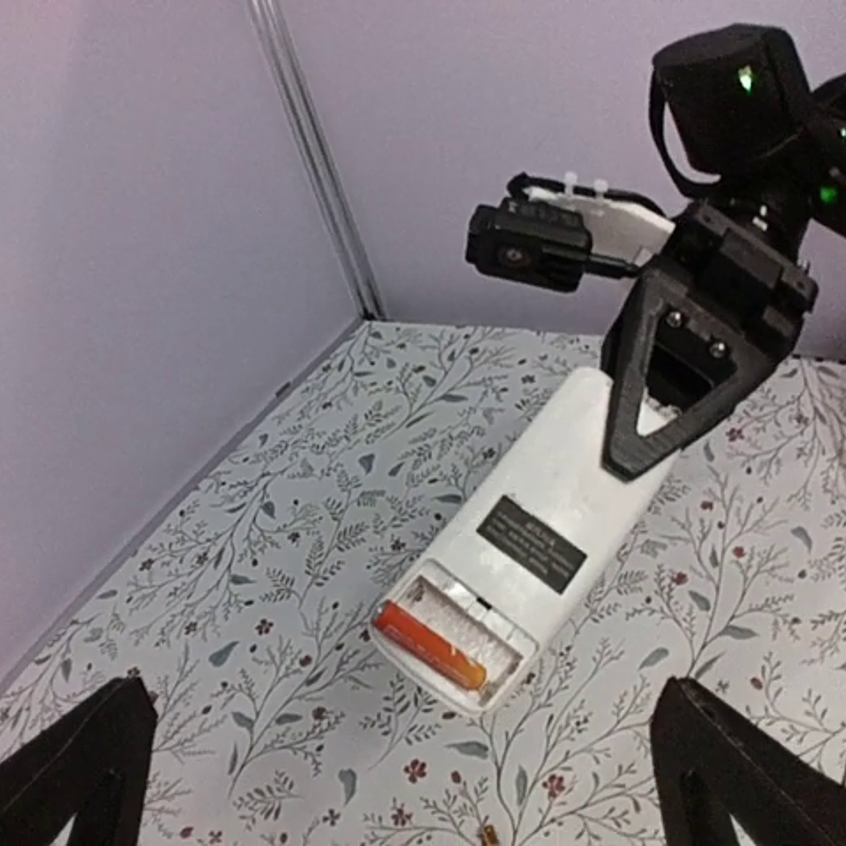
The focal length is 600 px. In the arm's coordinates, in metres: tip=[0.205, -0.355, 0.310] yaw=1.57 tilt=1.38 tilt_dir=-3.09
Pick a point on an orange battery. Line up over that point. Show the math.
Orange battery: pixel (395, 621)
Where the gripper would land: below the picture
Offset right in the picture ≈ -0.019 m
Offset up in the picture ≈ 0.067 m
Picture right, in the arm's axes = (cos(yaw), sin(yaw)) = (cos(1.57), sin(1.57)) = (0.001, 1.000)
Picture up, in the arm's axes = (-sin(yaw), cos(yaw)) = (-1.000, 0.001)
Move = offset right · picture right + offset up · picture up = -0.019 · (0.001, 1.000) + 0.067 · (-1.000, 0.001) = (-0.067, -0.019) m
Target = tip + move = (0.205, -0.355) + (-0.067, -0.019) = (0.138, -0.374) m
Distance to move = √((-0.067)² + (-0.019)²) = 0.070 m
Already lined up (within 0.02 m)? 0.070 ≥ 0.02, so no
